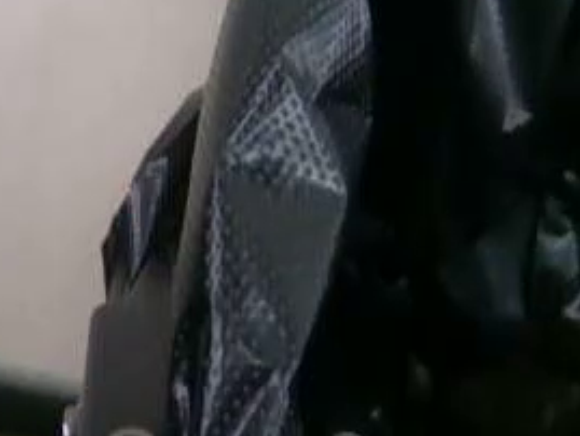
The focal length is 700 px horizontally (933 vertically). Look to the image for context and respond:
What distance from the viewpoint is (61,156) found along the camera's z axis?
1.248 ft

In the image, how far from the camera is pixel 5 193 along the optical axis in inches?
15.06

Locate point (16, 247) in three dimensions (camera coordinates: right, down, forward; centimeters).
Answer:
(-16.4, 1.2, 39.9)

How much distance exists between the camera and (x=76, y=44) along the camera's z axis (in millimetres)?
355

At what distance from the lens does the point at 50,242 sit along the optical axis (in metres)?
0.403

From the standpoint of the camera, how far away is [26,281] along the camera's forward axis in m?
0.411

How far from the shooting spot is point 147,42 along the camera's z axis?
14.28 inches

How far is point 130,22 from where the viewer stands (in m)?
0.357

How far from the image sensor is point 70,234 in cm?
40.3

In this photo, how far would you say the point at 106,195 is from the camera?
0.397 meters
